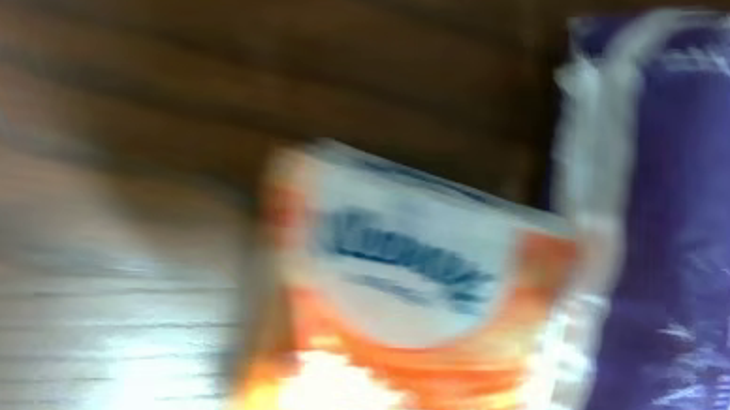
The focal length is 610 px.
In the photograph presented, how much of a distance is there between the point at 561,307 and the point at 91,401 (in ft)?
0.319

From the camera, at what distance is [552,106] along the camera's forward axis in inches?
5.42

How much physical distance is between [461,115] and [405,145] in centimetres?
1.4

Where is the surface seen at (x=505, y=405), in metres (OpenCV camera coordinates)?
(0.026, 0.038, 0.110)

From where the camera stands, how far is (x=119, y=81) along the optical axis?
0.118m

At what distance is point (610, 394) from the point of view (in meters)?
0.101

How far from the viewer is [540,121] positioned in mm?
138

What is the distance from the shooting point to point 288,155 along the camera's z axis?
0.128 m

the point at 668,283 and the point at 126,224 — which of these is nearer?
the point at 668,283

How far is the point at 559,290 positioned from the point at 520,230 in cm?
1.3

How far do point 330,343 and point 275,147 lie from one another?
0.042m

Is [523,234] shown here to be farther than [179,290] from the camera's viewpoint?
No

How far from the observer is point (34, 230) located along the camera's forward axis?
4.81 inches

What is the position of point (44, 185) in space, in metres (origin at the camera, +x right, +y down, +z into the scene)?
(-0.057, -0.003, 0.120)

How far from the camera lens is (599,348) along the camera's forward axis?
10.2 cm

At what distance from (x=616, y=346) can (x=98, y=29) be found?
10.5cm

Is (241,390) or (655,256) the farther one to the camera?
(241,390)

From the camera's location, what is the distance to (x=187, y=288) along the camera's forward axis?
131mm

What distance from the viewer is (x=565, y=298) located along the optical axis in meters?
0.105

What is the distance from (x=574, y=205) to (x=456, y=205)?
24 mm

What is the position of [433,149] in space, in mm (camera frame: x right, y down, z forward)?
(15, -12, 135)
